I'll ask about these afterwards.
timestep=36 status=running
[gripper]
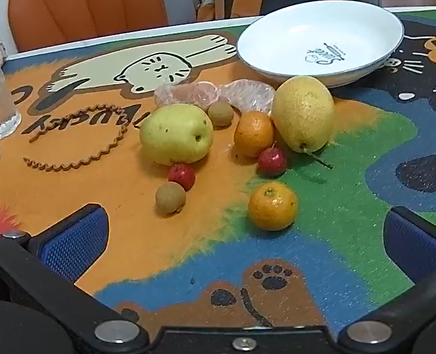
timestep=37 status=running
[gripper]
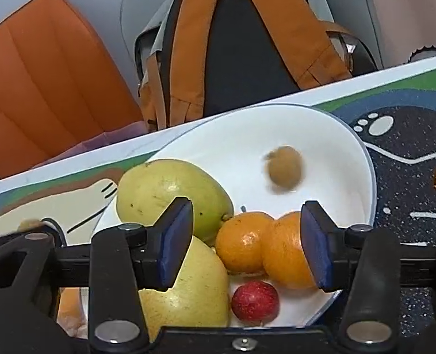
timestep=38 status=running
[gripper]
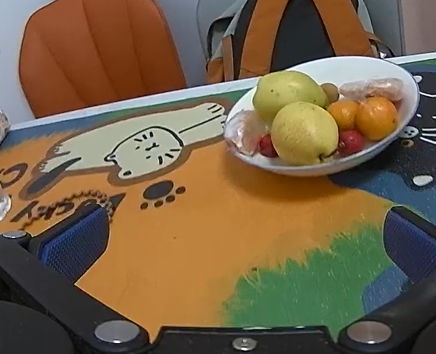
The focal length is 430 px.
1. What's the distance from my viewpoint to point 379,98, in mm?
377
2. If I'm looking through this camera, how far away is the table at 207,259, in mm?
370
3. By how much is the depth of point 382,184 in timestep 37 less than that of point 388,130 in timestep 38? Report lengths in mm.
112
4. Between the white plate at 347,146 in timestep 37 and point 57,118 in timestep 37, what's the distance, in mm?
986
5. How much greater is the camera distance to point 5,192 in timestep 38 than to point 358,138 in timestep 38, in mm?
227
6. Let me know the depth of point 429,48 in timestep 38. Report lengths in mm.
1467
